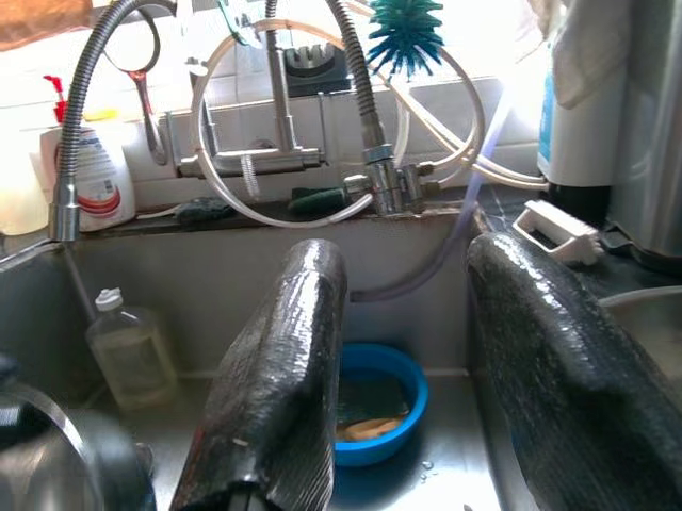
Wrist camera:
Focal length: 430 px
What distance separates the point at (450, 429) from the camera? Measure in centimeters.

About 45.1cm

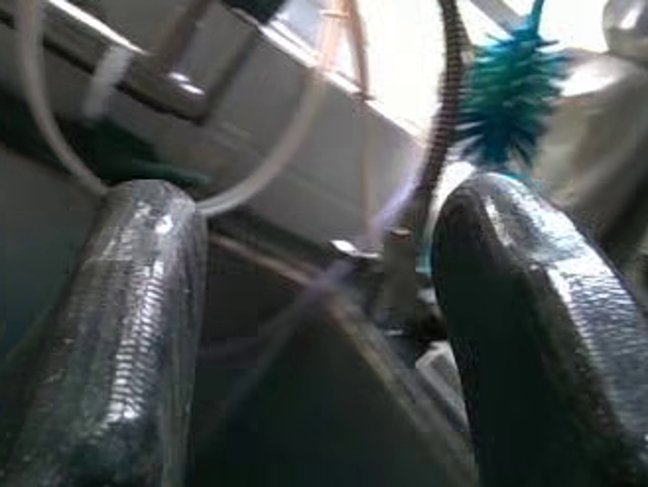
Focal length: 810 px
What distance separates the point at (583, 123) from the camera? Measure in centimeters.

About 56.0cm

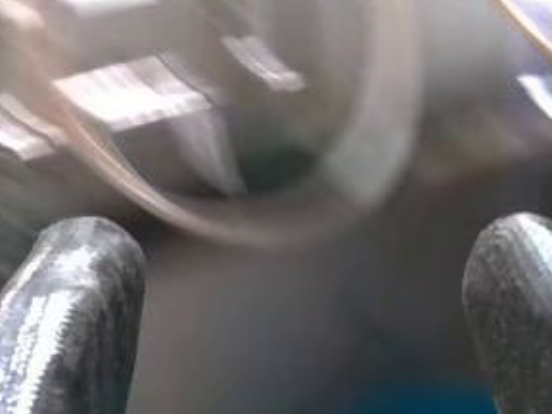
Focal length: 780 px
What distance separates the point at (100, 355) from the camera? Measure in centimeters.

About 7.3cm

